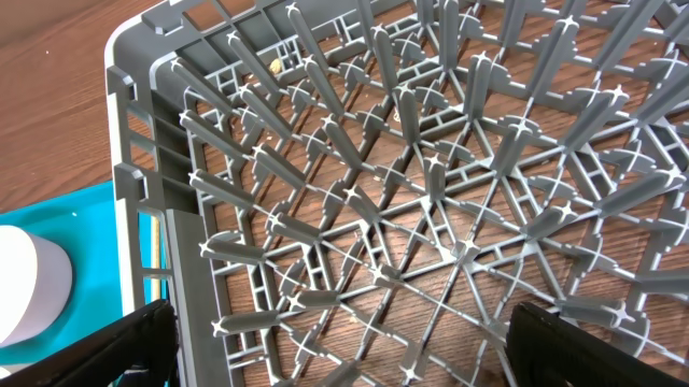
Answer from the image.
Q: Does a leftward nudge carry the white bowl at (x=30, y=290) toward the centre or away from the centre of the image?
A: Away from the centre
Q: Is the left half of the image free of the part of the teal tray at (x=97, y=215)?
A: No
